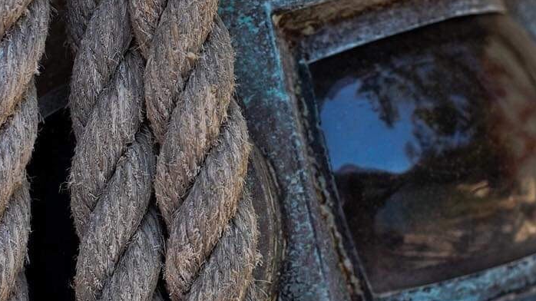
Input: How far does the camera sit from the lantern glass lens located at column 447, row 150 in centimetres?
Output: Its depth is about 66.0 cm.
Input: distance from camera to the weathered lantern located at column 374, row 106 in centimetres?
Output: 66.1 cm or so.
Input: How far is it from the spot at pixel column 410, row 196 over to the spot at pixel column 10, row 147 in centimetres?
Output: I'd say 15.6 cm.
